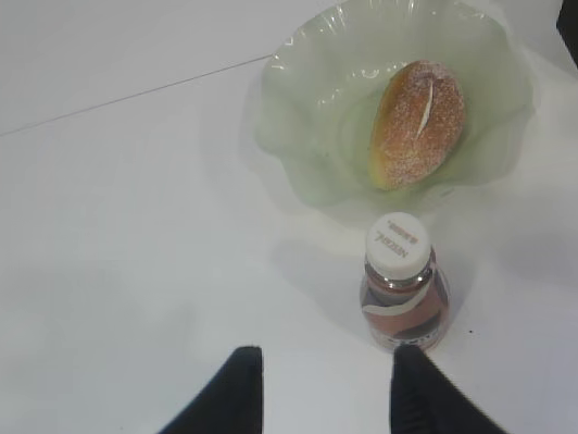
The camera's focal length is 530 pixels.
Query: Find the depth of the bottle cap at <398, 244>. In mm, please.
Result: It's 258 millimeters away.
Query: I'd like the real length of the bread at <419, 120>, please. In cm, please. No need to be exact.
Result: close to 10 centimeters
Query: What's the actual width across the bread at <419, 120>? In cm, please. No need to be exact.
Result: Probably around 7 centimeters.
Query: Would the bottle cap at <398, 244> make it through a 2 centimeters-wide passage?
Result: nope
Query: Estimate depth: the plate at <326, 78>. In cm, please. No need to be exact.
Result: About 49 centimeters.
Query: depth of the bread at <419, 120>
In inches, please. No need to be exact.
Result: About 16 inches.
